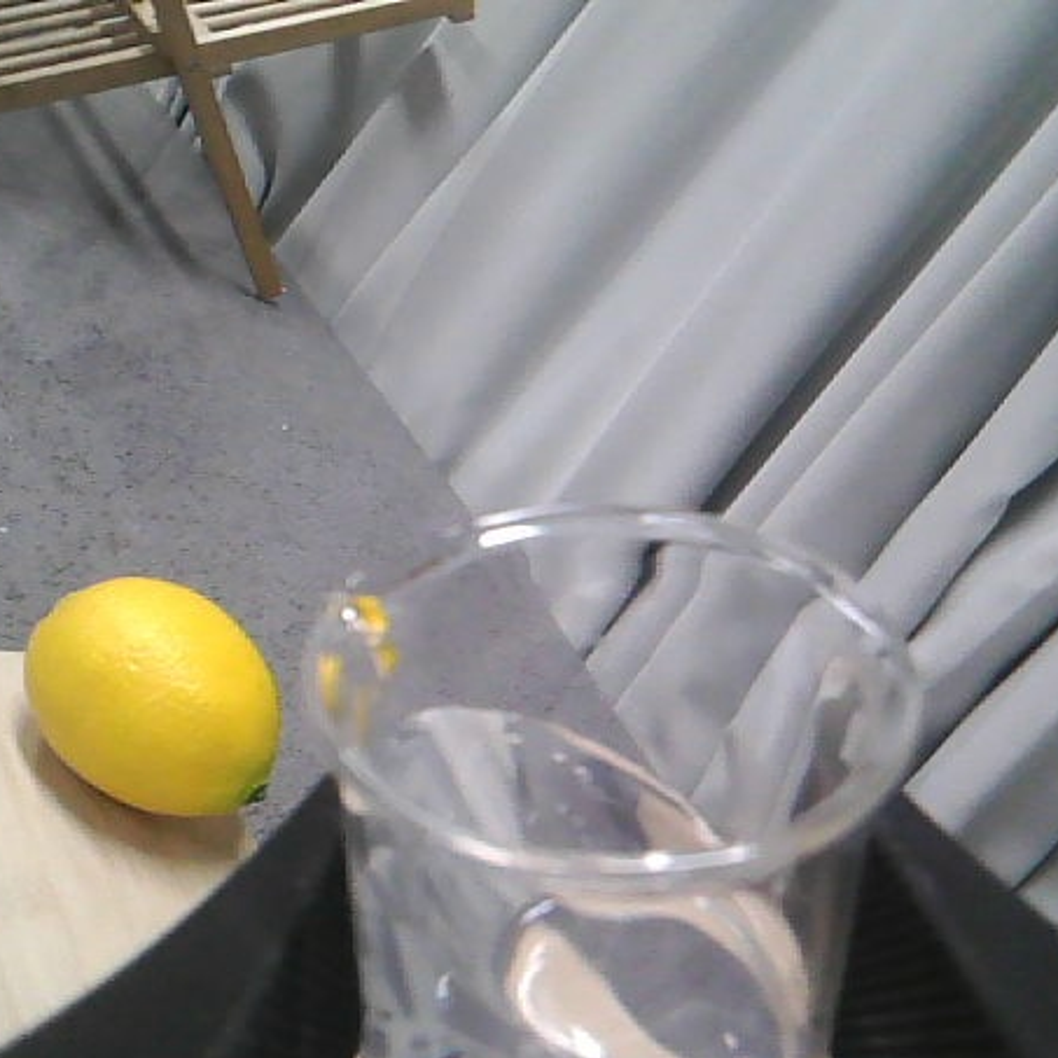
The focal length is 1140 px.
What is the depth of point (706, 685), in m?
0.113
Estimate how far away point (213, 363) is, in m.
0.723
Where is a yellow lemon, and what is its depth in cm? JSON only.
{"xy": [150, 690], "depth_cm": 34.1}
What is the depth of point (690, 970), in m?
0.083
